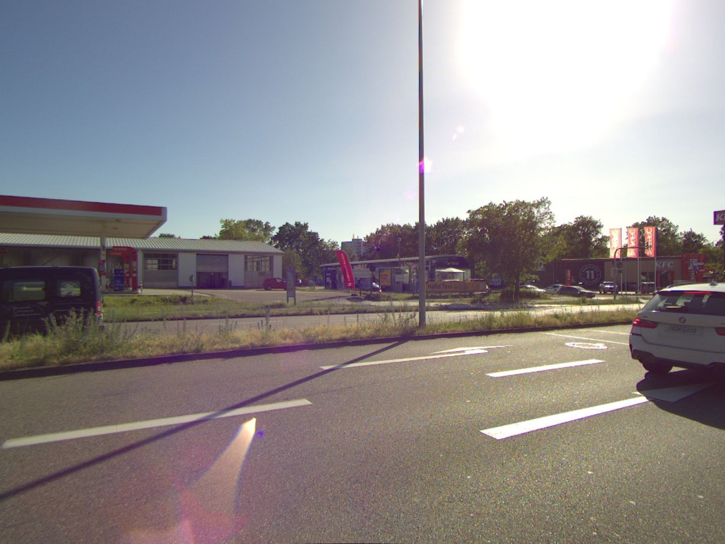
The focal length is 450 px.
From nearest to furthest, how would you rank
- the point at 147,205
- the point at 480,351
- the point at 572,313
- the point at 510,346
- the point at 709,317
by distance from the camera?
the point at 709,317, the point at 480,351, the point at 510,346, the point at 572,313, the point at 147,205

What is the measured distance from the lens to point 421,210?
38.3 feet

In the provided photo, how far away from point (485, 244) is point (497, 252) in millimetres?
1099

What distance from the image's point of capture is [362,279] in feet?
123

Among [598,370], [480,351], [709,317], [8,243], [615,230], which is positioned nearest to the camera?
[709,317]

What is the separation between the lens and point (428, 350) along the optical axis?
8.76 meters

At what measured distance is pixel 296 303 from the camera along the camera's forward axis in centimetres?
2337

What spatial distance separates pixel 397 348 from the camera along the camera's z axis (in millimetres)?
8808

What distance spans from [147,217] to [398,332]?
92.1ft

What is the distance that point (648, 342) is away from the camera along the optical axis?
6.43m

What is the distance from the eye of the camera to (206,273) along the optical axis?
56.4 m

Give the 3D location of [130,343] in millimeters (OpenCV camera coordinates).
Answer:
(-4036, 1197, 7698)

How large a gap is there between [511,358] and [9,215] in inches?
1355

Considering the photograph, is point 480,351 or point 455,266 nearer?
point 480,351

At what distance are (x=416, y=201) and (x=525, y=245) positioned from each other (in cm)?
2928

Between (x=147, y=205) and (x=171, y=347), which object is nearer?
(x=171, y=347)

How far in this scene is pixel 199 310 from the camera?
20790 mm

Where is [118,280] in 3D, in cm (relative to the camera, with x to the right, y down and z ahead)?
(-553, 20, 1003)

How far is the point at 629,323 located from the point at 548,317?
285 inches

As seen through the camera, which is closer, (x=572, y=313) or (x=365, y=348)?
(x=365, y=348)

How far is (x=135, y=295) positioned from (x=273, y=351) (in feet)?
13.1

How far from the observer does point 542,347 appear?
30.7 ft

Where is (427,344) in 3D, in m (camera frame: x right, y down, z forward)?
(1.38, 1.47, 9.45)
